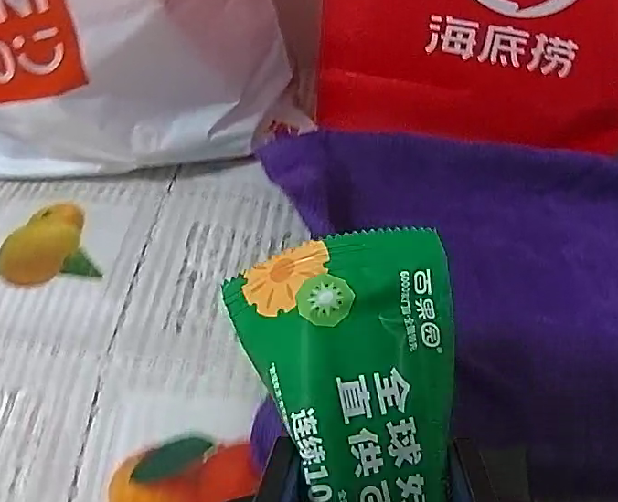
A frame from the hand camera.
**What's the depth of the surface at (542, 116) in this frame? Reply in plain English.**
From the viewpoint of this photo, the surface at (542, 116) is 35.2 cm away.

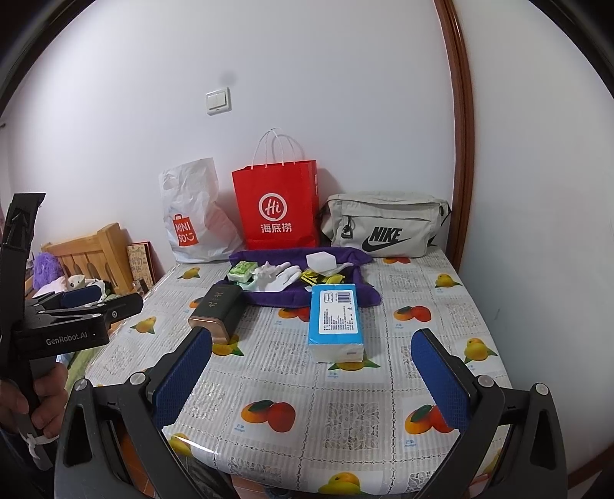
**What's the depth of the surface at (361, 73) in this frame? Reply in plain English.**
From the viewpoint of this photo, the surface at (361, 73) is 55.3 cm away.

